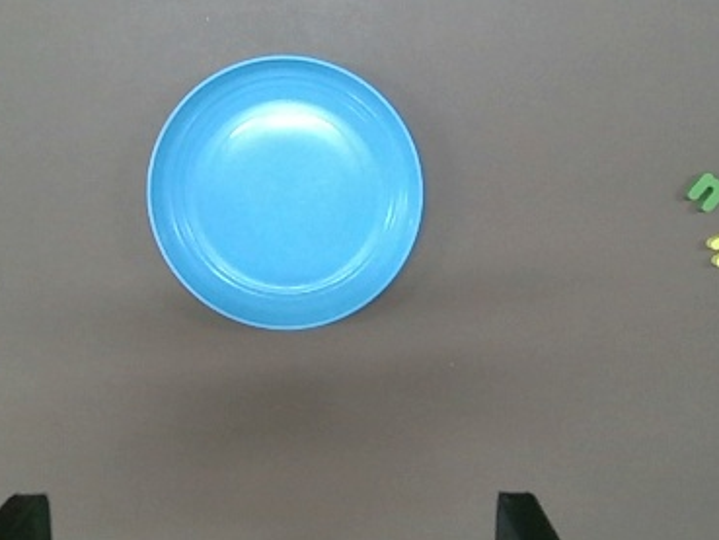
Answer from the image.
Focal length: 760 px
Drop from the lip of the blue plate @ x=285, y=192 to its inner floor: 0.8 in
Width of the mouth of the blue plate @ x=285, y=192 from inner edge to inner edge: 7.3 in
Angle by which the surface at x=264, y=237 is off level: 3°
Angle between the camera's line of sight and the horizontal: 78°
